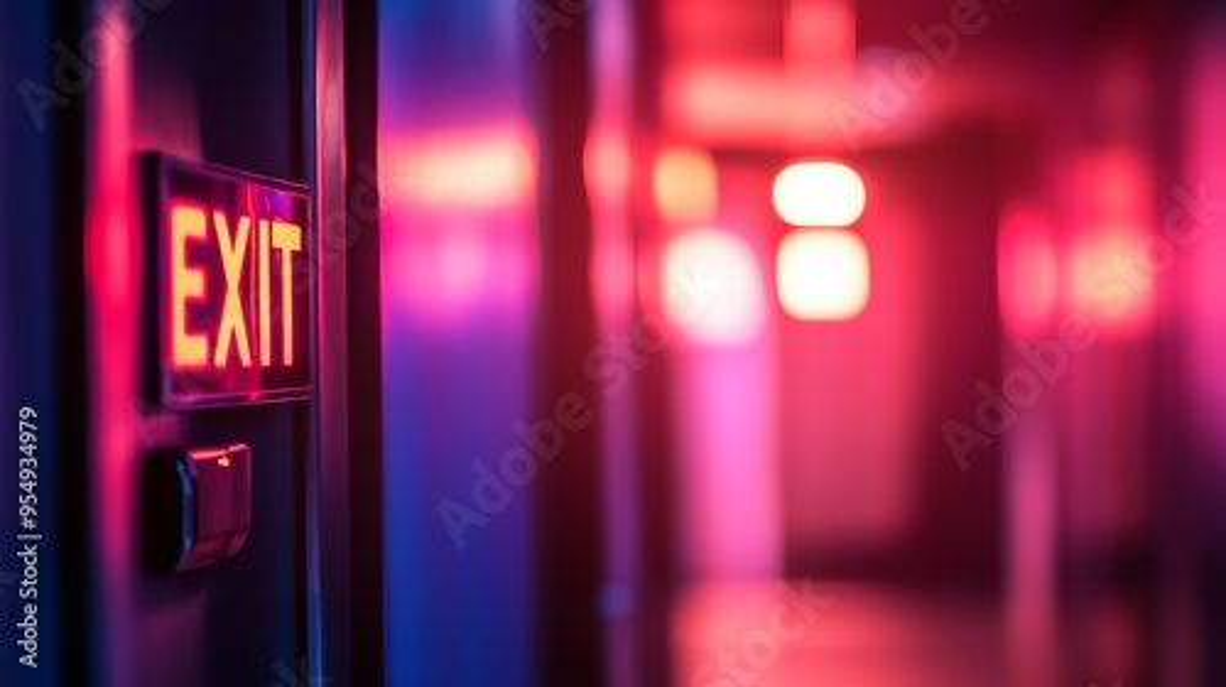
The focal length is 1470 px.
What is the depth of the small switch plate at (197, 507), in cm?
154.5
